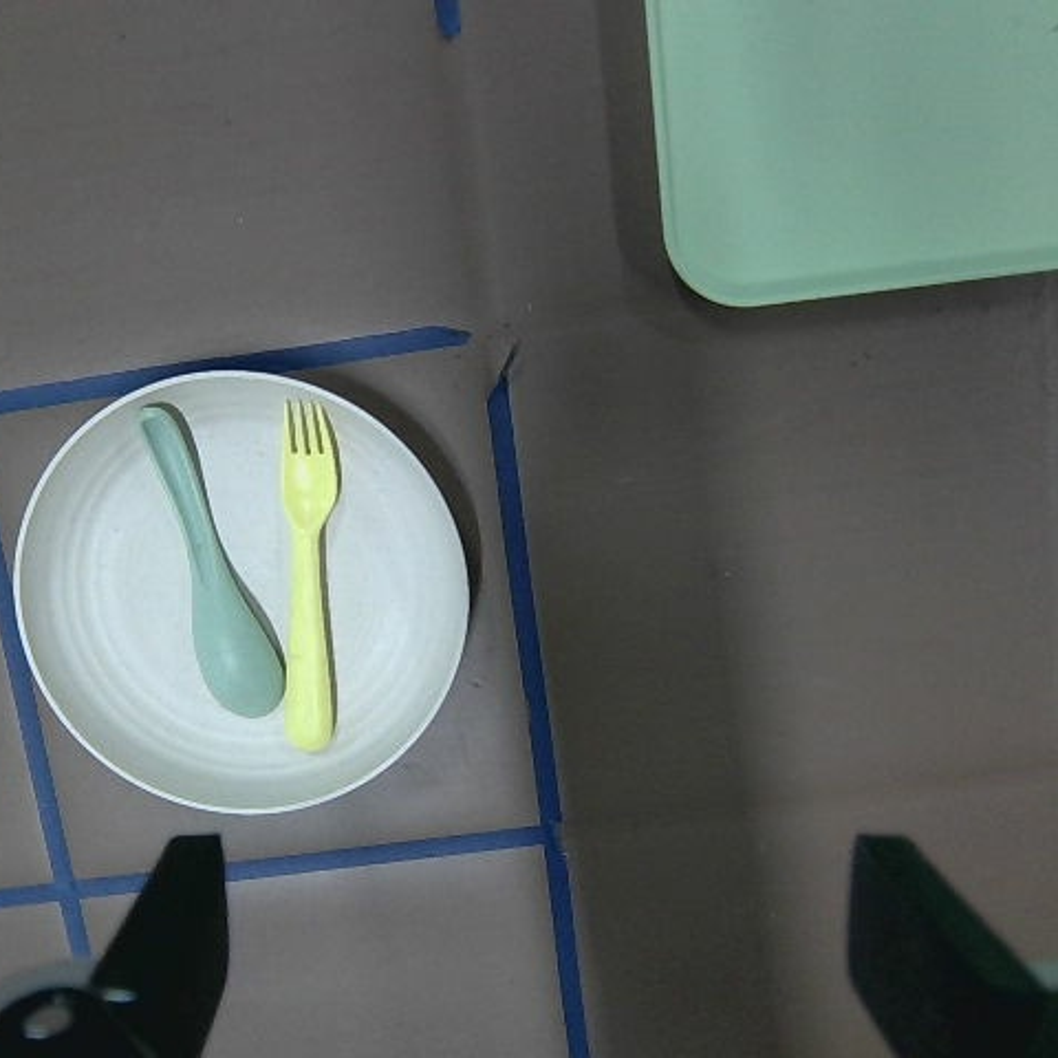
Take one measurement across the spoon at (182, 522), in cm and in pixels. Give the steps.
Physical size ≈ 15.4 cm
Opposite edges: (139, 416), (262, 716)
Size in the image = √((262 − 139)² + (716 − 416)²) = 324 px
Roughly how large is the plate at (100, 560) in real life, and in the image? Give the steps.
Physical size ≈ 20.6 cm
Opposite edges: (16, 592), (468, 592)
Size in the image = 468 − 16 = 452 px
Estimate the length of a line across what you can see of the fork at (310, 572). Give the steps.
Physical size ≈ 16.5 cm
Opposite edges: (310, 402), (310, 750)
Size in the image = 750 − 402 = 348 px
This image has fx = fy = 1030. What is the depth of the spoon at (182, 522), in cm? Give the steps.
Distance from the camera = focal length × physical size / size in the image = 1030 × 15.4 / 324 = 49.0 cm
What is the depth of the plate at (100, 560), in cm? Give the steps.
Distance from the camera = focal length × physical size / size in the image = 1030 × 20.6 / 452 = 46.9 cm
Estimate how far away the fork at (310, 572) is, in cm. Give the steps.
Distance from the camera = focal length × physical size / size in the image = 1030 × 16.5 / 348 = 48.8 cm
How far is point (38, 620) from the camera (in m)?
0.476
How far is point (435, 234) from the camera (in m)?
0.458
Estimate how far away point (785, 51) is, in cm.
43.3
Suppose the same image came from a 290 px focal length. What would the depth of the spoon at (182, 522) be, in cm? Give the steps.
Distance from the camera = focal length × physical size / size in the image = 290 × 15.4 / 324 = 13.8 cm
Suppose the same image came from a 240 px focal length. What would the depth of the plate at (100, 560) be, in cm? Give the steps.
Distance from the camera = focal length × physical size / size in the image = 240 × 20.6 / 452 = 10.9 cm
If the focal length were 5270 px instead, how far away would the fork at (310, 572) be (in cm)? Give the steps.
Distance from the camera = focal length × physical size / size in the image = 5270 × 16.5 / 348 = 249.9 cm
